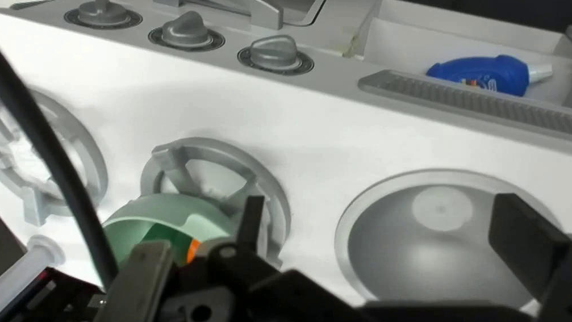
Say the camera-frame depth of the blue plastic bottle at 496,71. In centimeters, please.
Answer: 43.2 centimeters
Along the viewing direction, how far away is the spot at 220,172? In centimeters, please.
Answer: 32.0 centimeters
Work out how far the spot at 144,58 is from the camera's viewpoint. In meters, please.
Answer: 0.300 meters
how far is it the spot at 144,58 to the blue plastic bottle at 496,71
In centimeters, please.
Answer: 34.9 centimeters
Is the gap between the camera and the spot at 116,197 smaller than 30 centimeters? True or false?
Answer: false
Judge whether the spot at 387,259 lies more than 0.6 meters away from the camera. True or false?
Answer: false
